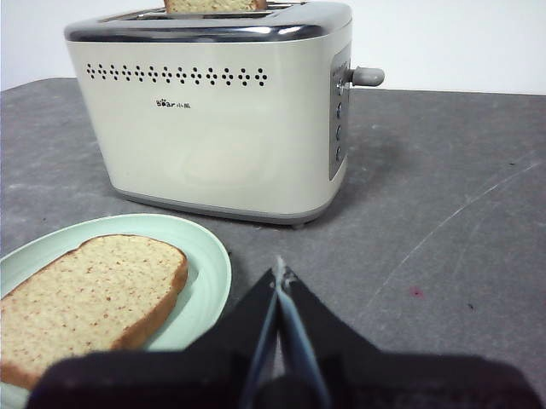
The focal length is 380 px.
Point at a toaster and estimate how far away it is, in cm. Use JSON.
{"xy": [218, 110], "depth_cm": 31.1}
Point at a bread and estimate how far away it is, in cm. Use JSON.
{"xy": [103, 297], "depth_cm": 27.3}
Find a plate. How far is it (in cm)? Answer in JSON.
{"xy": [201, 300], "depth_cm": 29.3}
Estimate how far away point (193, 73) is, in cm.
30.0
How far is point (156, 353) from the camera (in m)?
0.06
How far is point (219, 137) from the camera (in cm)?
32.5
